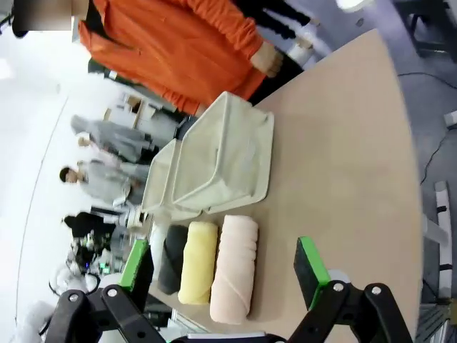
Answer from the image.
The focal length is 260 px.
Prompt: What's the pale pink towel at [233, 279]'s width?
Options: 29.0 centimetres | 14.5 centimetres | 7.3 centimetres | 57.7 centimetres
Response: 7.3 centimetres

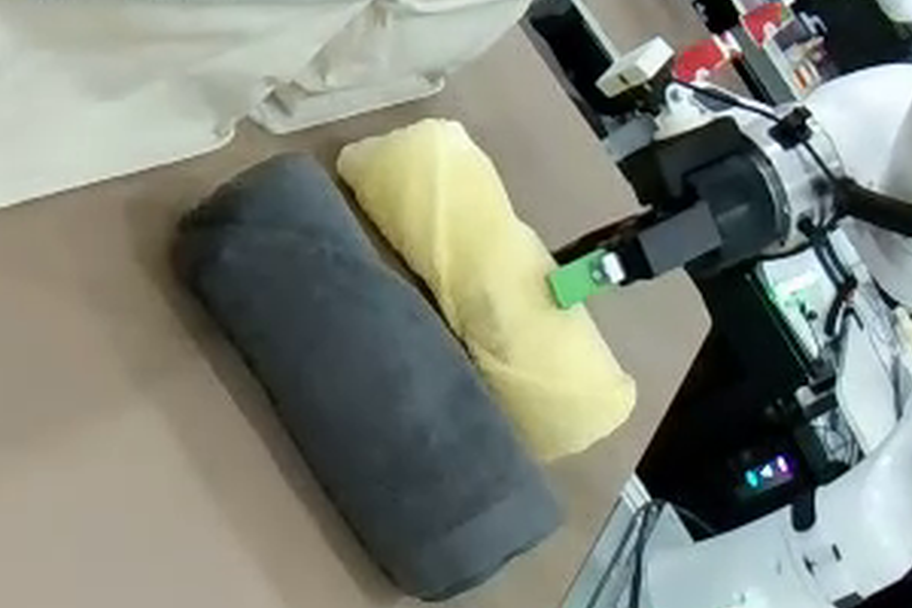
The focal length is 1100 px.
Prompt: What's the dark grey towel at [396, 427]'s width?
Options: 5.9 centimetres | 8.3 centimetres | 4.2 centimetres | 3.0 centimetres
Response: 8.3 centimetres

